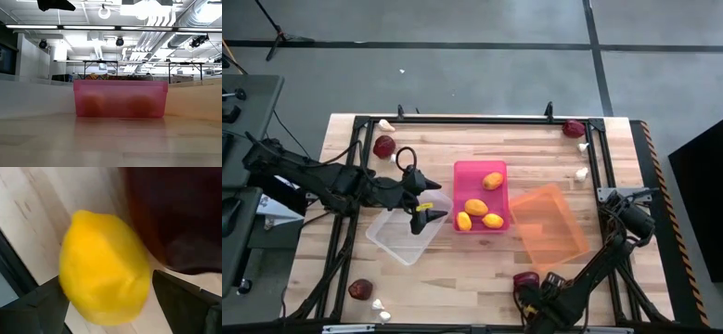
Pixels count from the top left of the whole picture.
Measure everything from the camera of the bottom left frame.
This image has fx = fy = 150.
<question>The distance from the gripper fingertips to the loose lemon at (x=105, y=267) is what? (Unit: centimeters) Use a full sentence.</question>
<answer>From the fingertips, the distance to the loose lemon at (x=105, y=267) comes to 3.5 cm.</answer>
